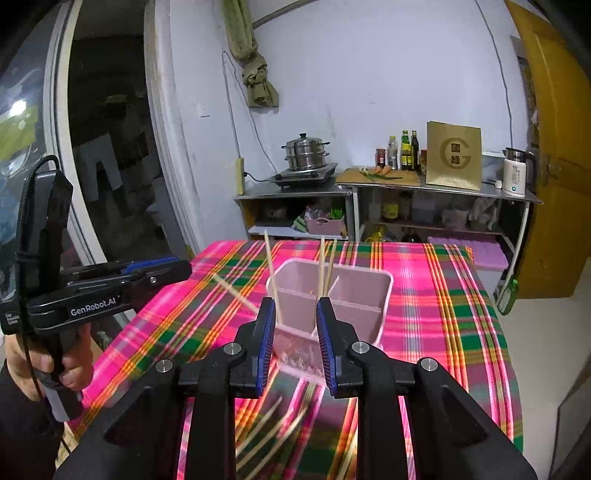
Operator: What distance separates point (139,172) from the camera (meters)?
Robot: Approximately 2.469 meters.
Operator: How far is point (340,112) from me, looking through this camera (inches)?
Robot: Approximately 51.9 inches.
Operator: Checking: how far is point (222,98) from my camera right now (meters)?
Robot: Approximately 1.157 meters.
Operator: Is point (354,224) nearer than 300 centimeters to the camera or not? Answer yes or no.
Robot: Yes.
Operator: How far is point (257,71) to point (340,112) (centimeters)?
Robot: Approximately 65.3 centimeters.
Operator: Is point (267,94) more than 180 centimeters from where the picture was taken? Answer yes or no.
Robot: No.
